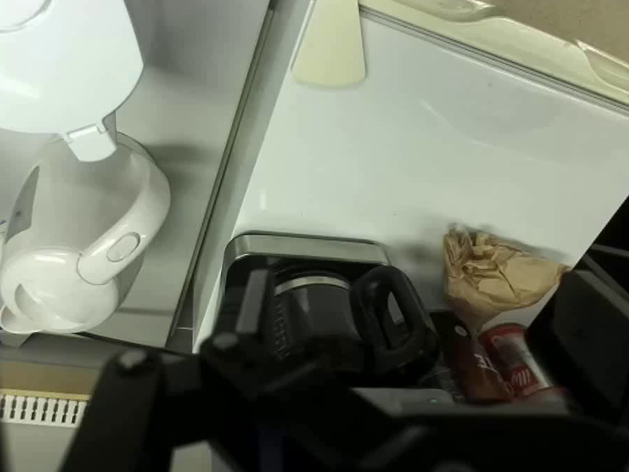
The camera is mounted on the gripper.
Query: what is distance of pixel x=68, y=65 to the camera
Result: 366 millimeters.
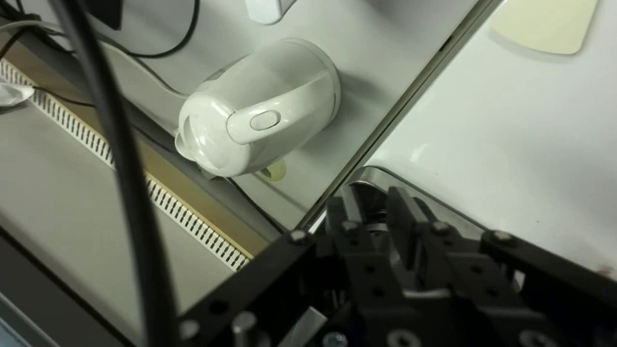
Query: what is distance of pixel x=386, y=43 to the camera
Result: 560 millimeters.
